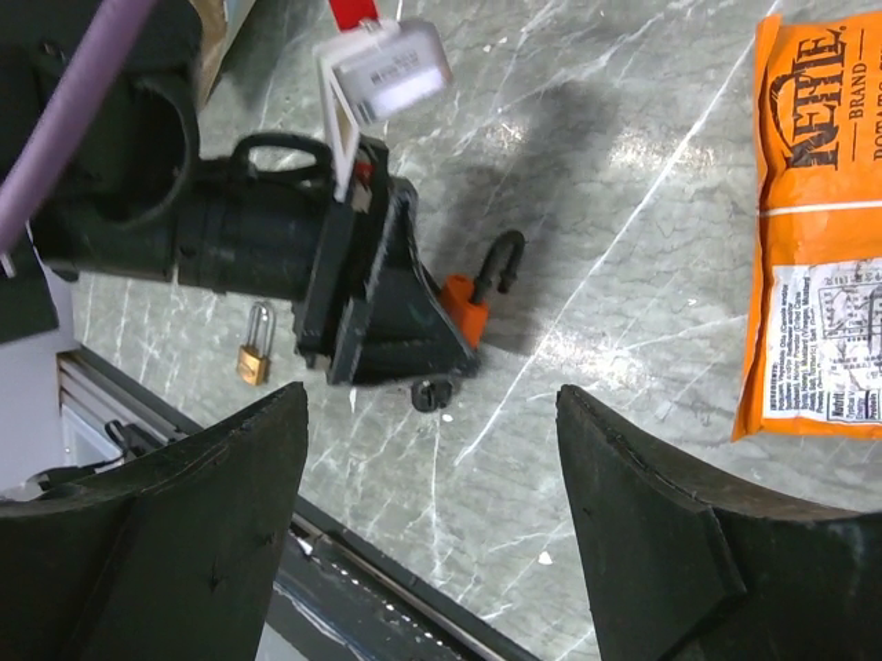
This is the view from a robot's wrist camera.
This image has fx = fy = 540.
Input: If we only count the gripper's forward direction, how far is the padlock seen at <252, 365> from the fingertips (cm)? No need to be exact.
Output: 19 cm more.
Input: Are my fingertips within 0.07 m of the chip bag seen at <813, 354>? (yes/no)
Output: no
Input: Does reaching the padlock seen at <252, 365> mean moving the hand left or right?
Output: Pretty sure it's left.
